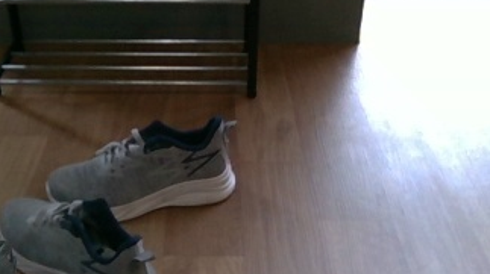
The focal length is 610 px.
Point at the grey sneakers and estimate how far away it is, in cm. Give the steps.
Location: (146, 174)
Edge pixels: (47, 189), (228, 154)
Size in the image = √((228 - 47)² + (189 - 154)²) = 184 px
Real size ≈ 24.9 cm
Distance = focal length × real size / size in the image = 610 × 24.9 / 184 = 82.5 cm
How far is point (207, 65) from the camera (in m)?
1.240
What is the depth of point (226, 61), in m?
1.244
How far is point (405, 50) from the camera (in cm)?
132.2
